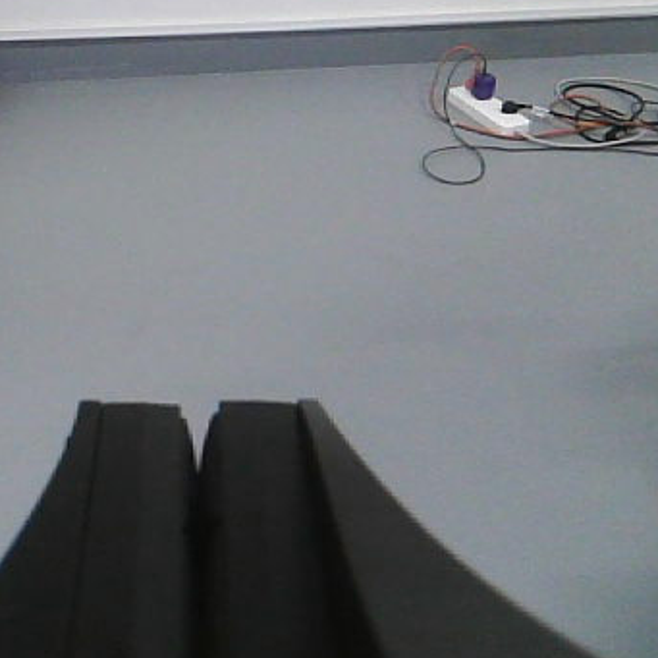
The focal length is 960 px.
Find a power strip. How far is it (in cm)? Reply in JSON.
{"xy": [489, 114], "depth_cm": 218.0}
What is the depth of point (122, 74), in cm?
237.1
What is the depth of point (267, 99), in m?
2.285
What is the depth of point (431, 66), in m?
2.454
